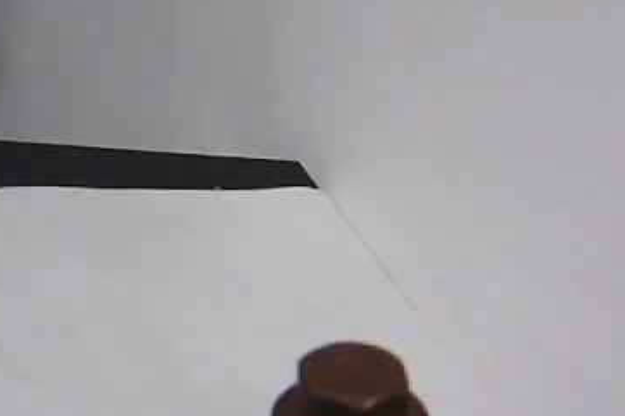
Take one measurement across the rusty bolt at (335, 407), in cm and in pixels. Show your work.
Actual size ≈ 1.9 cm
Opposite edges: (275, 407), (423, 407)
Apparent size = 423 - 275 = 148 px
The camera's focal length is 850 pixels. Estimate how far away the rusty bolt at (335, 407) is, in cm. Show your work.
Depth = focal length * actual size / apparent size = 850 * 1.9 / 148 = 10.9 cm
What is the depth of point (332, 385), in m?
0.10
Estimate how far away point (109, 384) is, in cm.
51.1
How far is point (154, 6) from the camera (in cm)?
94.8
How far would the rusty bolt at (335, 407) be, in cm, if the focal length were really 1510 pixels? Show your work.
Depth = focal length * actual size / apparent size = 1510 * 1.9 / 148 = 19.4 cm
